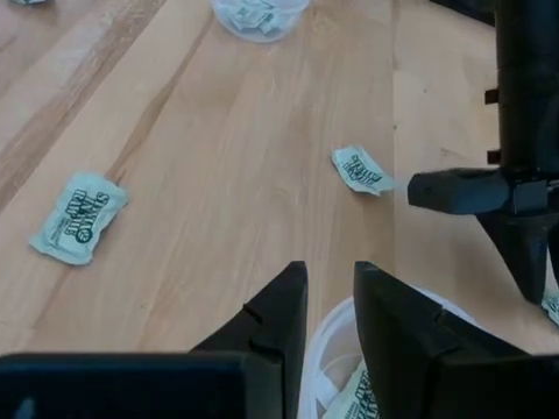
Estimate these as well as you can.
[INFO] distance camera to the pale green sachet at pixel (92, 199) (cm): 21.4
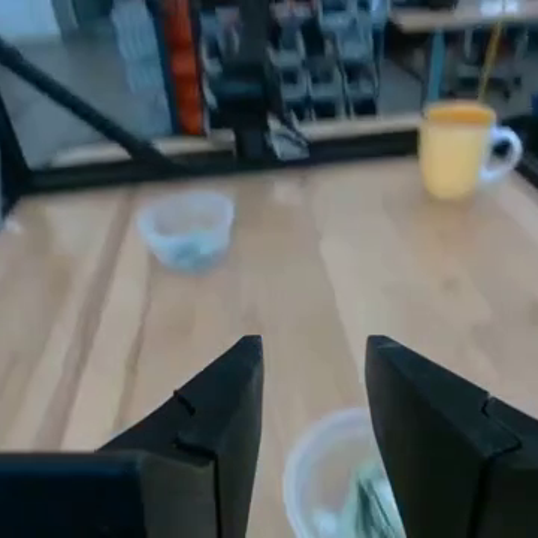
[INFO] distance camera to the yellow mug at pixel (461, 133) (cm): 54.7
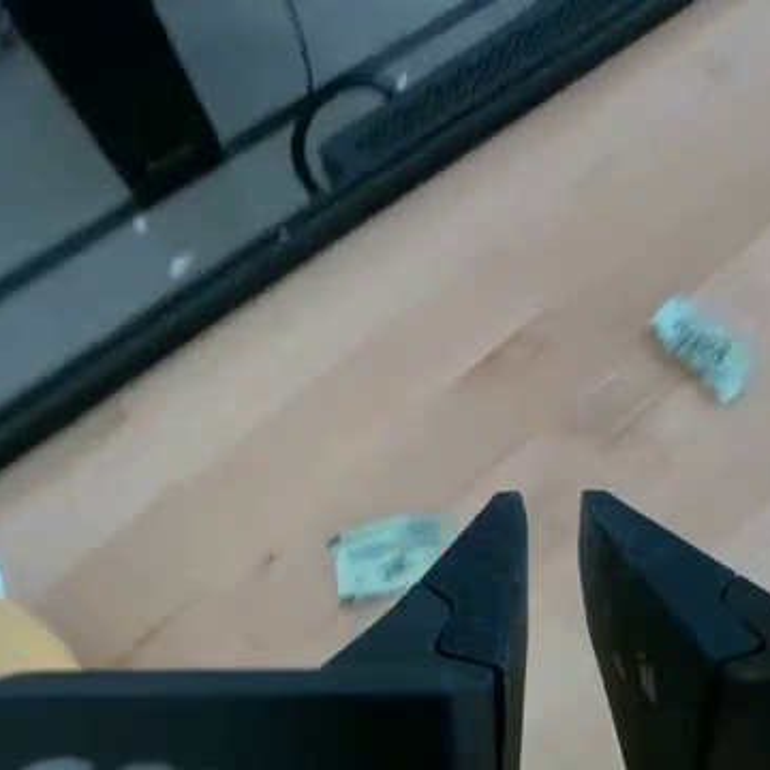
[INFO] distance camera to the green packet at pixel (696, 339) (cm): 33.9
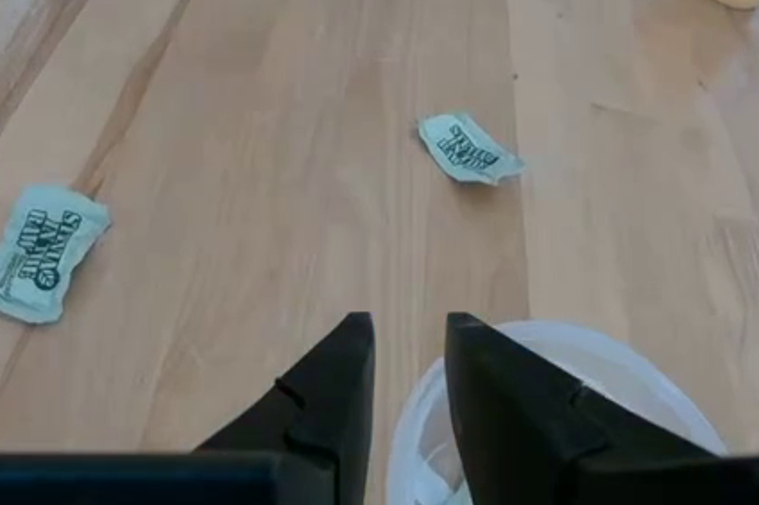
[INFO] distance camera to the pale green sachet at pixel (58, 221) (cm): 21.7
